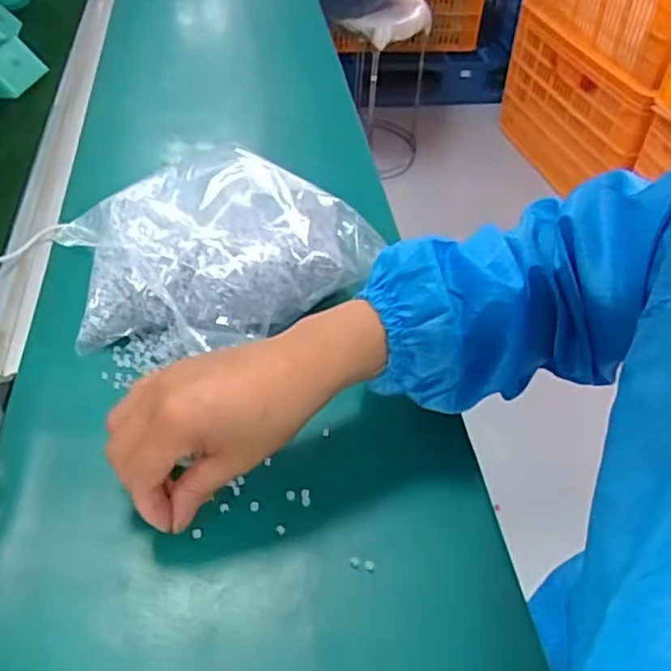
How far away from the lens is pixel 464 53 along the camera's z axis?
90.79 inches

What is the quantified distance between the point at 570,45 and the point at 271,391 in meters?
1.807

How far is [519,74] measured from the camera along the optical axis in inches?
80.07

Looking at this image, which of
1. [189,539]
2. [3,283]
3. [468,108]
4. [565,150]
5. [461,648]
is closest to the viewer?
[461,648]

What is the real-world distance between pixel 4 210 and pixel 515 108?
181.3 cm

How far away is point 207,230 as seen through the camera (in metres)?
0.486

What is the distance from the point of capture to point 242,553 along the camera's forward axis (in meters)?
0.364

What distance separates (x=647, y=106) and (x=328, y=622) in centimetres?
156.2

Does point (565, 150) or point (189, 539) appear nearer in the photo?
point (189, 539)

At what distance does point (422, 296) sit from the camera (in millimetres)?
363

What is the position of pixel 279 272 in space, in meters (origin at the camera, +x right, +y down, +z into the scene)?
(-0.042, -0.047, 0.478)

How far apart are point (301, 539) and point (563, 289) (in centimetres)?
21.4

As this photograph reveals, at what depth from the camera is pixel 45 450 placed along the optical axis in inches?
16.13

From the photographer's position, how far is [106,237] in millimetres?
497

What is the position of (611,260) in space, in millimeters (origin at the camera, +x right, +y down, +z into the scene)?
(150, -41, 351)

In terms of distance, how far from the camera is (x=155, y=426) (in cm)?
33.0

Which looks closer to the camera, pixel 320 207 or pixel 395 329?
pixel 395 329

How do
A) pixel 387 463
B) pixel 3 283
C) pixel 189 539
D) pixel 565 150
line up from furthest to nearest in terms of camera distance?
pixel 565 150 → pixel 3 283 → pixel 387 463 → pixel 189 539

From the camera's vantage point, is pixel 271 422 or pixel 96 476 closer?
pixel 271 422

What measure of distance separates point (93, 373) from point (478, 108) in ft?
7.118

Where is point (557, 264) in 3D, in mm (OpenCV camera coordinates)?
(131, -42, 382)

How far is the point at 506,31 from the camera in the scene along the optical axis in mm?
2322

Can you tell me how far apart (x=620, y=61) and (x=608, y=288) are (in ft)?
5.084
